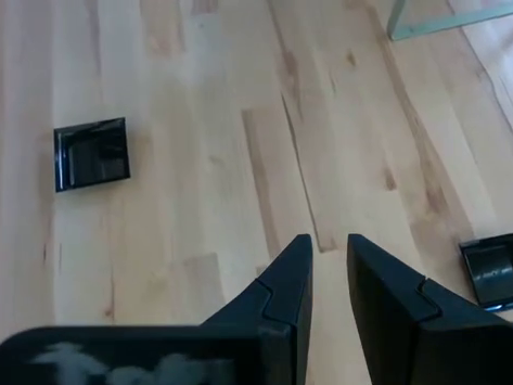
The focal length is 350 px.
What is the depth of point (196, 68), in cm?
36.4
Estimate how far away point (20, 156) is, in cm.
31.9
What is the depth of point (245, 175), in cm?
33.0
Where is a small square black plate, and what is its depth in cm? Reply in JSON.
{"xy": [92, 162], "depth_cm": 31.2}
